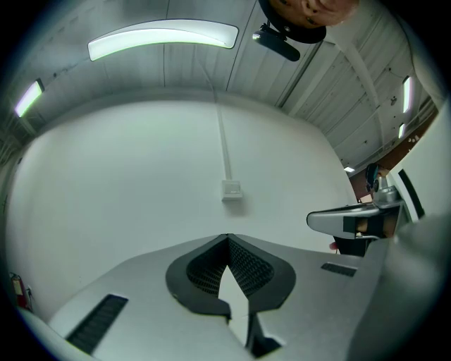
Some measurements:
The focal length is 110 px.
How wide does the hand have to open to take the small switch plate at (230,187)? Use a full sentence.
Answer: The small switch plate at (230,187) is roughly 85 mm across.
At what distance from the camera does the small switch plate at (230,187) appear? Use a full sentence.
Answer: From where the picture was taken, the small switch plate at (230,187) is about 463 mm away.
